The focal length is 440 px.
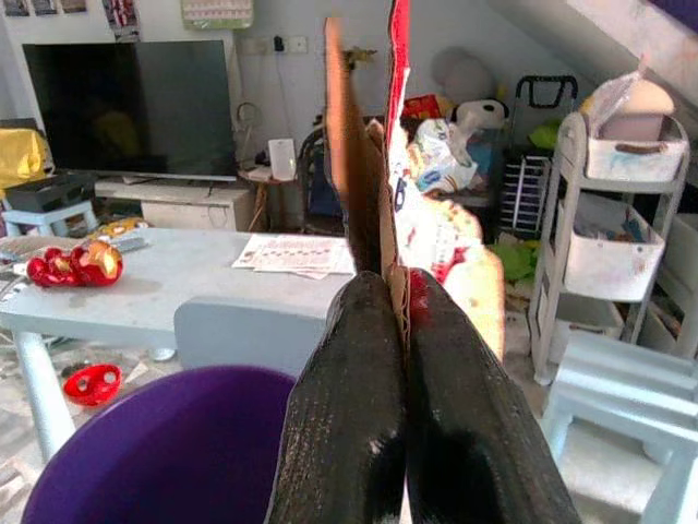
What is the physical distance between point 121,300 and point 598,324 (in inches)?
49.15

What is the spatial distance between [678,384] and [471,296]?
1034 mm

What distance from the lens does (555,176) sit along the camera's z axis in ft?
4.457

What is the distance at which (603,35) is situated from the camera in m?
1.109

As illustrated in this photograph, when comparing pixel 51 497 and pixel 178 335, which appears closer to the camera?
pixel 51 497

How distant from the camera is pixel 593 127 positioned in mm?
1089

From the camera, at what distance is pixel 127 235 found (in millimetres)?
1254

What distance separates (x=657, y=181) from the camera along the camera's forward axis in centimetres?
103.0

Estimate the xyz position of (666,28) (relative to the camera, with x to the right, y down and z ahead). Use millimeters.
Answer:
(775, -546, 1045)

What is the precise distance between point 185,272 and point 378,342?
1.052 metres

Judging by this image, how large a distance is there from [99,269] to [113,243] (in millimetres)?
258

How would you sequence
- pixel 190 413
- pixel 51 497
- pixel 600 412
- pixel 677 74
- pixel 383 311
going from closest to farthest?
1. pixel 383 311
2. pixel 51 497
3. pixel 190 413
4. pixel 600 412
5. pixel 677 74

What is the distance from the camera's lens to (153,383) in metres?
0.483

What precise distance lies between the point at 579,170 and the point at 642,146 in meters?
0.141

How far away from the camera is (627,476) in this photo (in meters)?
1.040

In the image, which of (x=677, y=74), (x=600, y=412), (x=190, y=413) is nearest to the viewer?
(x=190, y=413)

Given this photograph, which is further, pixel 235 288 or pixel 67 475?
pixel 235 288

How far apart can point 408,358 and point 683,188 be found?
1267 mm

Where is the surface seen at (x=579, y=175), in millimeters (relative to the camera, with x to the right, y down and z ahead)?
(598, -208, 1105)

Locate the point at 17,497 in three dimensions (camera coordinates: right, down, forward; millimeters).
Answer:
(-759, 560, 1040)

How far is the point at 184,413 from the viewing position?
0.512 metres

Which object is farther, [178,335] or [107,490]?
[178,335]

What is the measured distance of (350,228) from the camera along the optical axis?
0.101m
